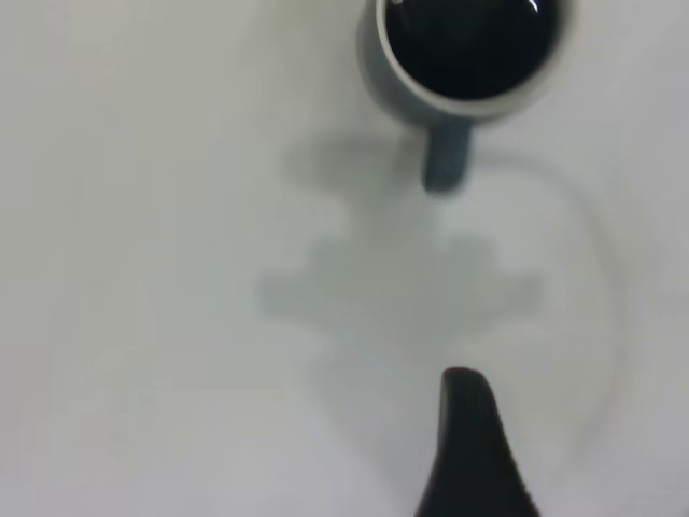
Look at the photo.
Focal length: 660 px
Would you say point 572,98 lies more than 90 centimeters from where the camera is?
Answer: No
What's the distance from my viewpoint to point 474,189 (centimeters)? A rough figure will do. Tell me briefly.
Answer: Point 474,189 has a depth from the camera of 39 centimeters.
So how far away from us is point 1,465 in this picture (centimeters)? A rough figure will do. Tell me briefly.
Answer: The camera sees point 1,465 at a depth of 44 centimeters.
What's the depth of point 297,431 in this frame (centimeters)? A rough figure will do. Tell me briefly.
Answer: The z-distance from the camera to point 297,431 is 43 centimeters.
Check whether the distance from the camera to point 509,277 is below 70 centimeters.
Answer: Yes
